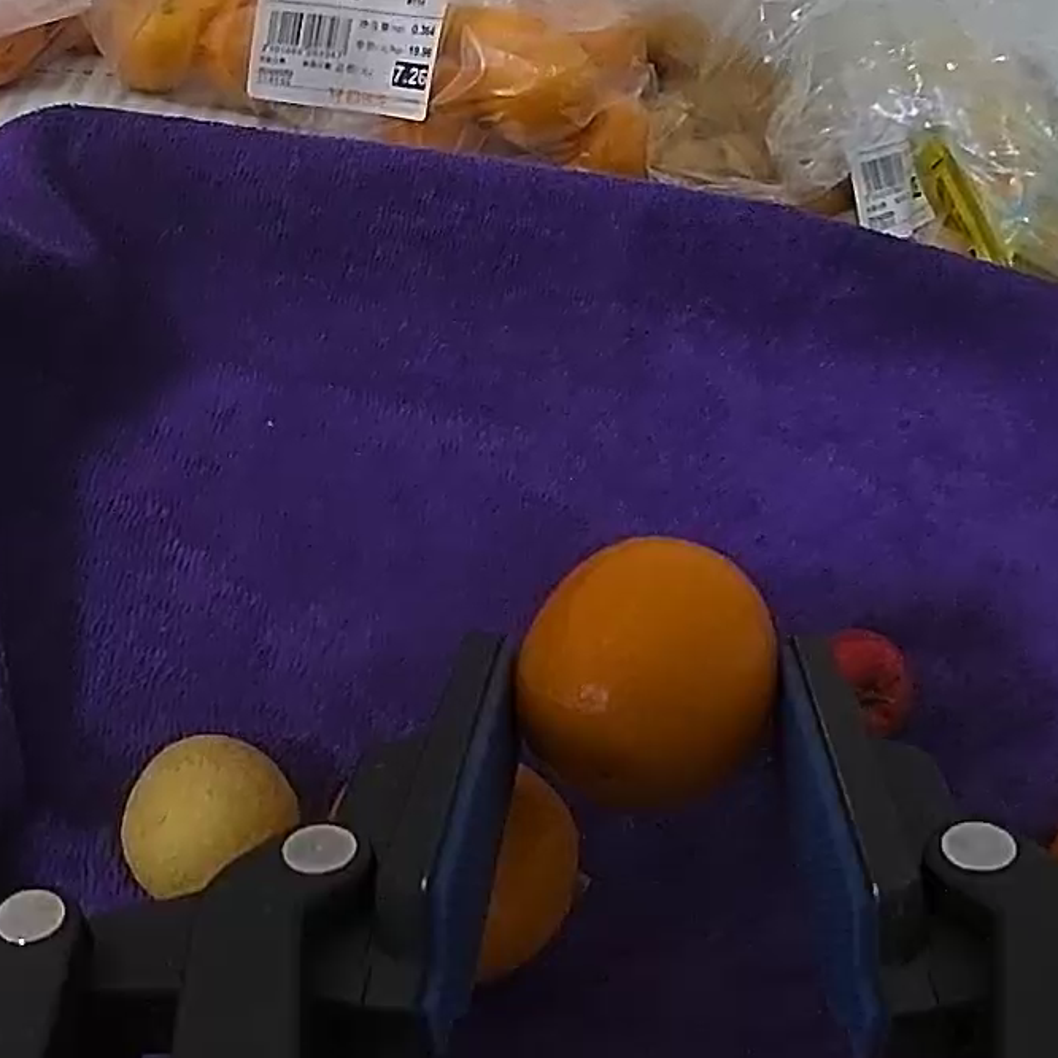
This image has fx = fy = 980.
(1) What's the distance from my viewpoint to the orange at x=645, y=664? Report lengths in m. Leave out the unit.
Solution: 0.104
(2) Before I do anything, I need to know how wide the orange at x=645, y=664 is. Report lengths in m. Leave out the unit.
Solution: 0.029
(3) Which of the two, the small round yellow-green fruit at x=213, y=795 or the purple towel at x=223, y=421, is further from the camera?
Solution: purple towel
